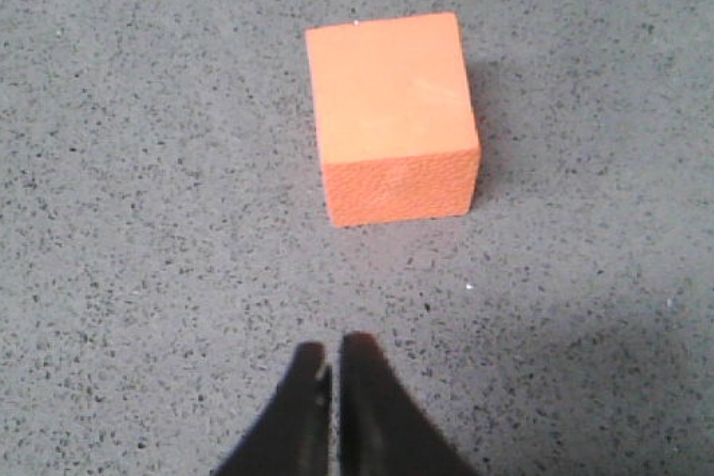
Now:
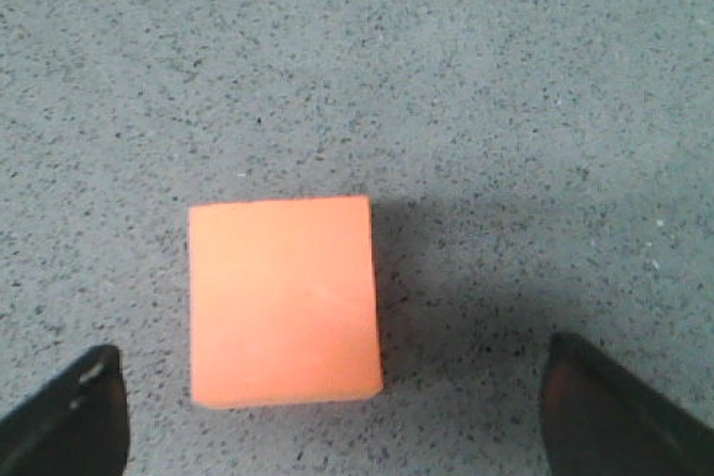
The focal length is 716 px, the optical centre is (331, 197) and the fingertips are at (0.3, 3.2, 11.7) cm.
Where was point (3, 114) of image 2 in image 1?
[141, 20]
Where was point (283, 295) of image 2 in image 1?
[389, 86]
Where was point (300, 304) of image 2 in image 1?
[404, 93]
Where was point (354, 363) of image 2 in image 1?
[453, 131]
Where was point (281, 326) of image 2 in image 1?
[389, 108]
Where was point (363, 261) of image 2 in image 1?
[455, 58]
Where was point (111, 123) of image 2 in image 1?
[229, 20]
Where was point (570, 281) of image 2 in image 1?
[645, 113]
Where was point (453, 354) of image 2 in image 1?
[541, 177]
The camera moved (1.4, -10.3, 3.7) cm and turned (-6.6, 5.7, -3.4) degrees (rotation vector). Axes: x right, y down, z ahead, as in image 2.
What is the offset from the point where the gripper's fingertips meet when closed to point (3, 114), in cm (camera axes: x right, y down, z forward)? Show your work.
In image 1: (141, 20)
Lens distortion: small
With the camera's turn undone = (141, 20) rotated by (6.6, -5.7, 3.4) degrees = (68, -92)
Parallax in y = -92 - 114 = -206 px
Pixels from centre = -92 - 197 = -289 px
Depth = (focal length * move down - pixels from centre * move ahead) / parallax = (716 * (-10.3) - (-289) * 3.7) / (-206) = (-7374.8 - (-1069.3)) / (-206) = -6305.5 / (-206) = 30.6 cm
Right of the camera = (x - centre x) * depth / focal length = (3 - 331) * 30.6 / 716 = -14.0 cm
Down from the camera = (y - centre y) * depth / focal length = (114 - 197) * 30.6 / 716 = -3.5 cm
From the fingertips = (right, down, depth) - fingertips = (-14.0, -3.5, 30.6) - (0.3, 3.2, 11.7) = (-14.3, -6.7, 18.9) cm
Is that point where the fingertips would close? no
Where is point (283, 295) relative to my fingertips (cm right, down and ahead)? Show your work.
In image 1: (389, 86)
Lens distortion: small
With the camera's turn undone = (389, 86) rotated by (6.6, -5.7, 3.4) degrees = (327, 2)
Parallax in y = 2 - 295 = -293 px
Pixels from centre = 2 - 197 = -195 px
Depth = (focal length * move down - pixels from centre * move ahead) / parallax = (716 * (-10.3) - (-195) * 3.7) / (-293) = (-7374.8 - (-721.5)) / (-293) = -6653.3 / (-293) = 22.7 cm
Right of the camera = (x - centre x) * depth / focal length = (283 - 331) * 22.7 / 716 = -1.5 cm
Down from the camera = (y - centre y) * depth / focal length = (295 - 197) * 22.7 / 716 = 3.1 cm
From the fingertips = (right, down, depth) - fingertips = (-1.5, 3.1, 22.7) - (0.3, 3.2, 11.7) = (-1.8, -0.1, 11.0) cm
Is that point where the fingertips would close? no
